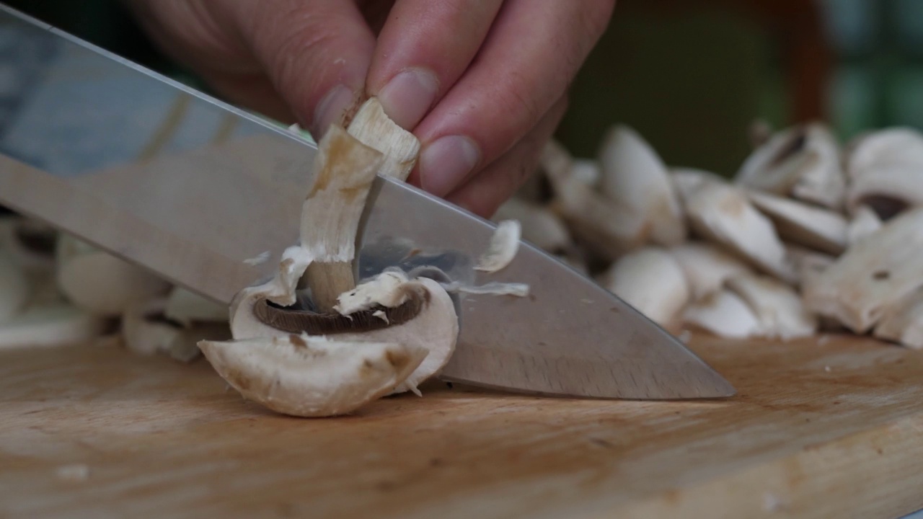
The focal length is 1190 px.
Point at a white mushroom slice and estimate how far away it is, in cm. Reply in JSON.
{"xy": [312, 371], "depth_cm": 21.8}
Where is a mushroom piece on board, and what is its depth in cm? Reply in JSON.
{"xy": [797, 166], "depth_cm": 35.9}
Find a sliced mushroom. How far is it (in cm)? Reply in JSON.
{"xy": [353, 322], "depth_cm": 23.8}
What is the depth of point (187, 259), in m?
0.253
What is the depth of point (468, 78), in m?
0.264
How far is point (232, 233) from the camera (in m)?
0.250
